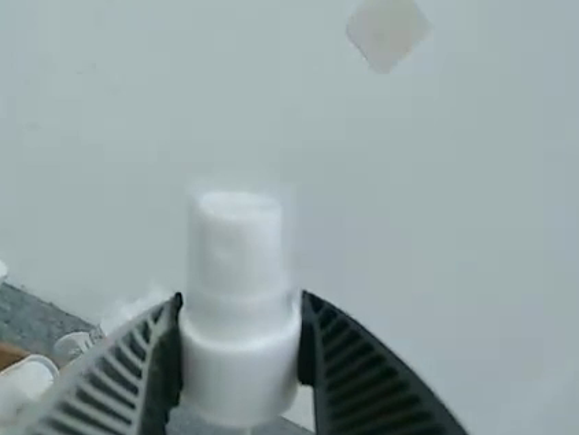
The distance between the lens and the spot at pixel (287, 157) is 0.525 m.
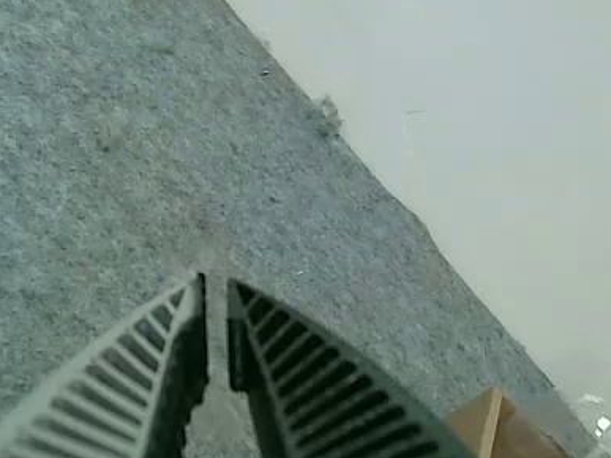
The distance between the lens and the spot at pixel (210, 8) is 0.471 m.
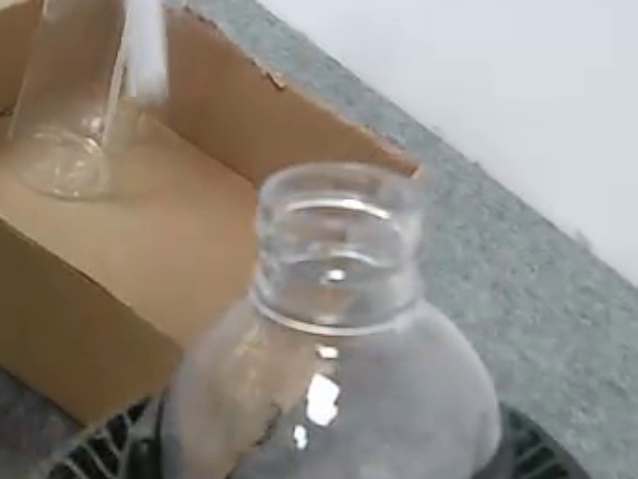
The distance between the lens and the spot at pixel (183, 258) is 0.312 m.
